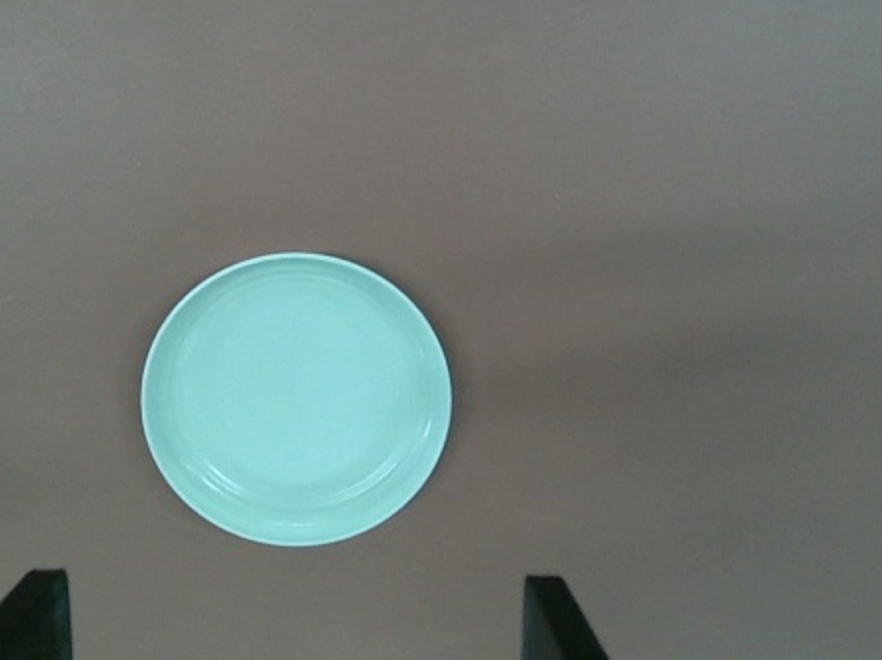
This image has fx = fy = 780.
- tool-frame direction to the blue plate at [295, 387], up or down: down
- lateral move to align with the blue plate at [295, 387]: left by 2.6 cm
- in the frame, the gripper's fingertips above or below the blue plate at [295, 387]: below
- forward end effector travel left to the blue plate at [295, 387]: 35.1 cm
